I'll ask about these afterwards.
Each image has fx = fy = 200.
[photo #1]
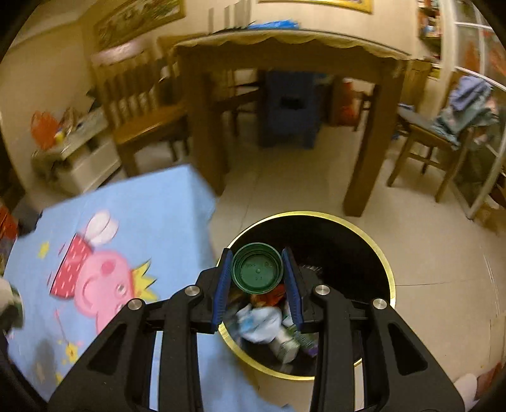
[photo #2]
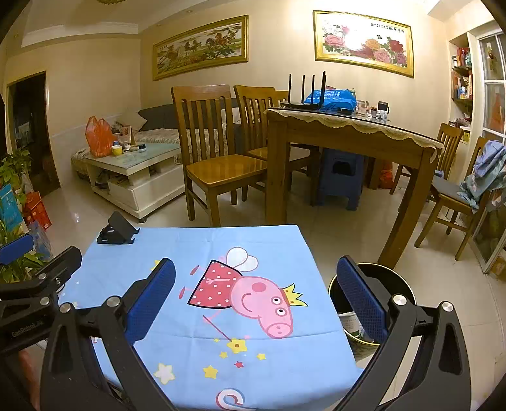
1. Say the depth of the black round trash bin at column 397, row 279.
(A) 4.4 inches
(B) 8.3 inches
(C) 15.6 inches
(C) 15.6 inches
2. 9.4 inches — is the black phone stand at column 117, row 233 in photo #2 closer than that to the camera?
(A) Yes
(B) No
(B) No
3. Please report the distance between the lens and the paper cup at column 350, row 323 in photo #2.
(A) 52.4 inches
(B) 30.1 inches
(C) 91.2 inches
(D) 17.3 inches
(D) 17.3 inches
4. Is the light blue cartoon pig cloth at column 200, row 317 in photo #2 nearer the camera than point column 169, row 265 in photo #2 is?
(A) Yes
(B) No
(B) No
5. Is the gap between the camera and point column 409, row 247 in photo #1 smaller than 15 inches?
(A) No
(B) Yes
(A) No
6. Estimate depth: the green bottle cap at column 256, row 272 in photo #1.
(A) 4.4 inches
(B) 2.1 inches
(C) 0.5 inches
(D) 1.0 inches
(A) 4.4 inches
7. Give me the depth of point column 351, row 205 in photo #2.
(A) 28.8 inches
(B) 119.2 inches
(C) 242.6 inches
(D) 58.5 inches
(D) 58.5 inches
